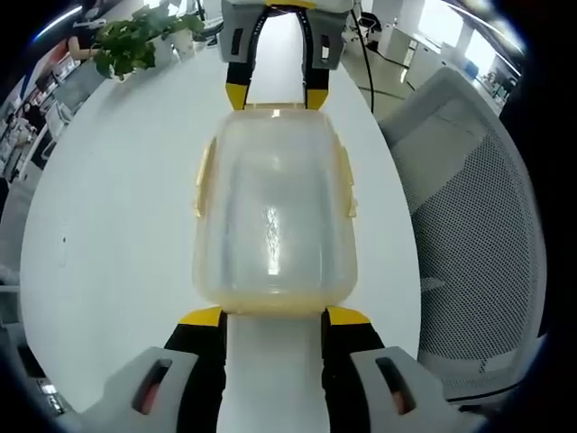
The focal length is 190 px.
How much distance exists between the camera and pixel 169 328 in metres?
0.16

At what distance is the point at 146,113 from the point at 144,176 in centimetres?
20.8

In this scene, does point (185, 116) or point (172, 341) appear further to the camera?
point (185, 116)

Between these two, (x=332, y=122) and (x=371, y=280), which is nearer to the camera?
(x=371, y=280)

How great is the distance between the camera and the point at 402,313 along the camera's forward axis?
16.2cm

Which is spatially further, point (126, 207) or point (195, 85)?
point (195, 85)

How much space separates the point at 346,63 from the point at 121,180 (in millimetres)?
2712

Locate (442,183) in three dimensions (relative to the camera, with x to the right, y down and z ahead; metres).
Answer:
(0.217, -0.048, 0.191)

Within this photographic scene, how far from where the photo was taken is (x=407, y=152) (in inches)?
9.55

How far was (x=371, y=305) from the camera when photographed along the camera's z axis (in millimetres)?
168

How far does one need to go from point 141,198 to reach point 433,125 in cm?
43.4

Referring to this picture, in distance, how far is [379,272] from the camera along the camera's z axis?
0.591ft

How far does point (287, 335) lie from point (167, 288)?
138mm

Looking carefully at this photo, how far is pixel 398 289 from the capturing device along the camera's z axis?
0.564ft

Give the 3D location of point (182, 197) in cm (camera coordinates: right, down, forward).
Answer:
(-12.6, -2.7, 21.4)

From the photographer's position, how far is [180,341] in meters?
0.06

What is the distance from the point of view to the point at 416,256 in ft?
0.60

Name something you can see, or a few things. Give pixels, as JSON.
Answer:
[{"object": "white bench", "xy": [117, 198]}, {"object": "clear rectangular plastic food container", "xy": [273, 216]}]
